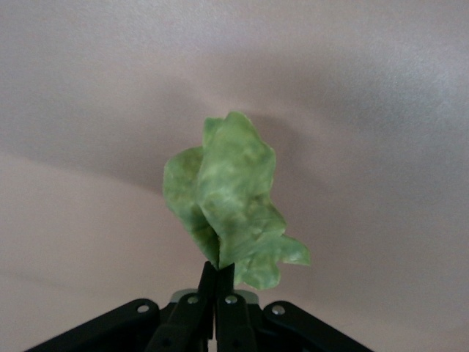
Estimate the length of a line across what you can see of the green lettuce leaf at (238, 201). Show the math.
Actual size ≈ 8.4 cm
Edges: (197, 146), (284, 263)
Size in pixels = √((284 - 197)² + (263 - 146)²) = 146 px
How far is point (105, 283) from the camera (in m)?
0.303
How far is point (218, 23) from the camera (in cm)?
19.0
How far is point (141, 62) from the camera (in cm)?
20.3
